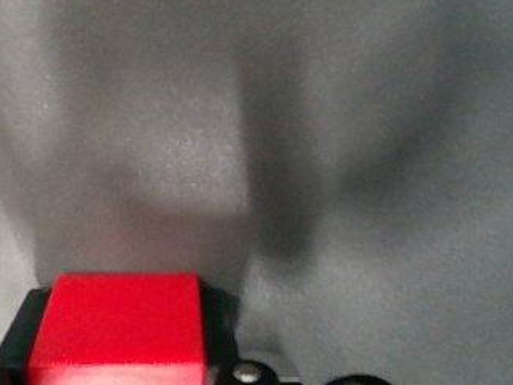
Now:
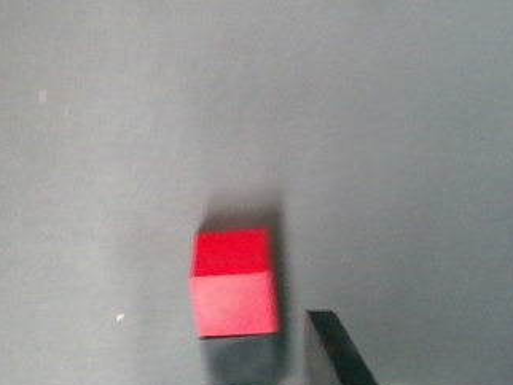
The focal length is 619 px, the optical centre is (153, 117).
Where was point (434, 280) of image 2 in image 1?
out of view
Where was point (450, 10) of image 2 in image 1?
out of view
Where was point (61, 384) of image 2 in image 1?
out of view
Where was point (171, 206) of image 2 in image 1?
out of view
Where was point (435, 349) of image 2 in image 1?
out of view
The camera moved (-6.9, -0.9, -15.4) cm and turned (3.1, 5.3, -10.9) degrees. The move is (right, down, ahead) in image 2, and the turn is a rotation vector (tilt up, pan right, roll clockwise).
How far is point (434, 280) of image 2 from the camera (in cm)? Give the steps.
Same point in image 1: out of view, so can't triangulate
Depth by eye ≈ 30.2 cm
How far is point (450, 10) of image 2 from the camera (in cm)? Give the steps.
Same point in image 1: out of view, so can't triangulate
Depth by eye ≈ 25.7 cm
